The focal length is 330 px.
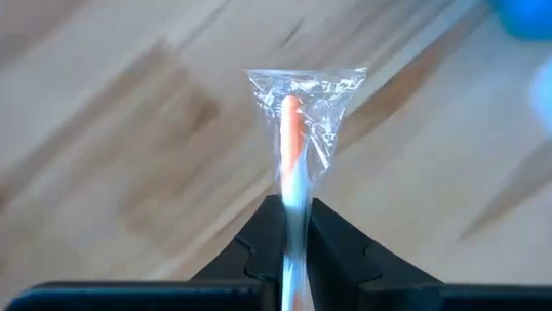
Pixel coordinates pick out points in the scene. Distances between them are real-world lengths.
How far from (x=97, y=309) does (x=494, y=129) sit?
236 mm

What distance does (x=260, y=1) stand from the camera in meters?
0.164

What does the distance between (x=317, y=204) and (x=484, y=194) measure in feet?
0.566

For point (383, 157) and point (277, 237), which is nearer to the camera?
point (277, 237)

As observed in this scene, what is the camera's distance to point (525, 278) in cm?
24.0

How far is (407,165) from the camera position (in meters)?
0.201

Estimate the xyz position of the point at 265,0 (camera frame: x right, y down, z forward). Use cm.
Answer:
(-0.6, -7.7, 16.4)

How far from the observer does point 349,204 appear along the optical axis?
19.5 centimetres

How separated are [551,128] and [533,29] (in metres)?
0.072

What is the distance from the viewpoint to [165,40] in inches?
6.11

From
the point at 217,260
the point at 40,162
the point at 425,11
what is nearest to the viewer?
the point at 217,260

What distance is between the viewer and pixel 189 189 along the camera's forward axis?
0.170 m

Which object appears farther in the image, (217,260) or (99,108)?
(99,108)

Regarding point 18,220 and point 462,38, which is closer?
point 18,220

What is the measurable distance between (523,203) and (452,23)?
0.424 feet

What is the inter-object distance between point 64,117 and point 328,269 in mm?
142

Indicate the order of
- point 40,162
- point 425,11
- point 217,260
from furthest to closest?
point 425,11, point 40,162, point 217,260

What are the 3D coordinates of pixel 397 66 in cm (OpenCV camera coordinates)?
(6.7, -4.9, 18.8)

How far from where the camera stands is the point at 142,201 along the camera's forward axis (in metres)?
0.165

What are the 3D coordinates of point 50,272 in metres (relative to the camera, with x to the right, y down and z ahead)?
(-0.113, 0.059, 0.159)

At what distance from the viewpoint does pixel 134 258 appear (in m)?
0.168

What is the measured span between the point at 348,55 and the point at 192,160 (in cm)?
9.9

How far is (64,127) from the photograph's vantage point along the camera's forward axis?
150 mm
